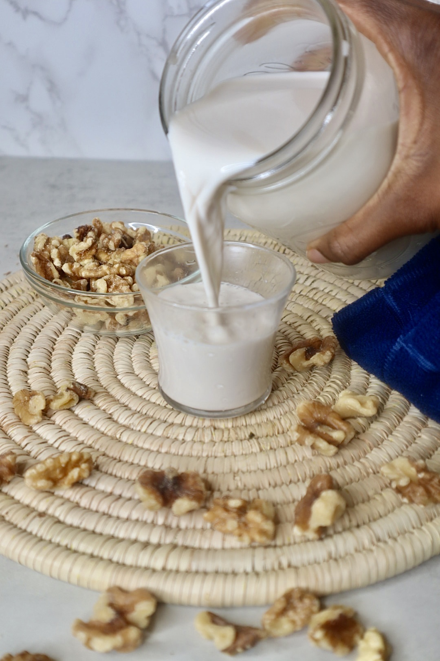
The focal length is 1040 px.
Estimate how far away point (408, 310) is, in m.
0.507
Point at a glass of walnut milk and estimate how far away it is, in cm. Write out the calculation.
Pixel: (219, 332)
Opposite edges: (211, 417), (225, 241)
Apparent span = √((225 - 211)² + (417 - 241)²) = 177 px
Real span ≈ 8.3 cm
Distance from the camera = focal length × real span / apparent span = 1040 × 8.3 / 177 = 48.8 cm
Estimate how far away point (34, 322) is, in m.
0.571
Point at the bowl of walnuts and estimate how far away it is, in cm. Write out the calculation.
Pixel: (97, 266)
Opposite edges: (36, 291), (187, 229)
Apparent span = √((187 - 36)² + (291 - 229)²) = 163 px
Real span ≈ 9.0 cm
Distance from the camera = focal length × real span / apparent span = 1040 × 9.0 / 163 = 57.4 cm
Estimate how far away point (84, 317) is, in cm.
54.6
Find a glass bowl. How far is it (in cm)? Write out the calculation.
Pixel: (93, 302)
Opposite edges: (54, 311), (169, 215)
Apparent span = √((169 - 54)² + (311 - 215)²) = 150 px
Real span ≈ 8.0 cm
Distance from the camera = focal length × real span / apparent span = 1040 × 8.0 / 150 = 55.5 cm
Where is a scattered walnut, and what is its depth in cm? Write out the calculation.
Pixel: (171, 490)
Opposite edges: (135, 486), (205, 494)
Apparent span = √((205 - 135)² + (494 - 486)²) = 70 px
Real span ≈ 3.1 cm
Distance from the camera = focal length × real span / apparent span = 1040 × 3.1 / 70 = 46.1 cm
